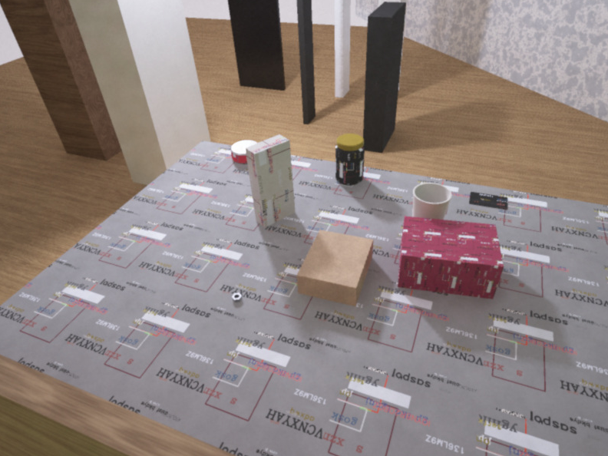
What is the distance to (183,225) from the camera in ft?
3.309

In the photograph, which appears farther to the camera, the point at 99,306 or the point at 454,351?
the point at 99,306

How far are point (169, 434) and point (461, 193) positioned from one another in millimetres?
968

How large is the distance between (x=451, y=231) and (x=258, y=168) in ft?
1.330

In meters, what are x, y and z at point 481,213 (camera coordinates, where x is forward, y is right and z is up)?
(0.986, 0.412, 0.033)

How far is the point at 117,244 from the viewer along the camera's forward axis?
96.5 cm

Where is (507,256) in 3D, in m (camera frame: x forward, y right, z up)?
(0.871, 0.418, -0.059)

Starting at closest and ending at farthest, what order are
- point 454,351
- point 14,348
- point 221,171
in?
point 454,351
point 14,348
point 221,171

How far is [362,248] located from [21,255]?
1.934 metres

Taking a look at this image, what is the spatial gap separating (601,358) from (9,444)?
790mm

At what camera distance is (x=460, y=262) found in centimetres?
74.8

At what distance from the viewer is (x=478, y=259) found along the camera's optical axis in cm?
74.9

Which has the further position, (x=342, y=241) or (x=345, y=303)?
(x=342, y=241)

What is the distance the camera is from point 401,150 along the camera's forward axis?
2.683 metres

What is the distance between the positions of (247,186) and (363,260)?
44.3cm

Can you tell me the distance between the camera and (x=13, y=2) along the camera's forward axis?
2.267 meters

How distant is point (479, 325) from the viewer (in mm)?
741

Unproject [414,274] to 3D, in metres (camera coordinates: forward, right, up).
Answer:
(0.790, 0.206, -0.086)

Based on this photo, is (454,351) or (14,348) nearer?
(454,351)

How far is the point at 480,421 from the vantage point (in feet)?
2.007

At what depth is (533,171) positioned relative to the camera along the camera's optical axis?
2421 mm

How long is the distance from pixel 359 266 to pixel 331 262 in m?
0.055

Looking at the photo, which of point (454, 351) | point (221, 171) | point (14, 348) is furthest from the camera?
point (221, 171)
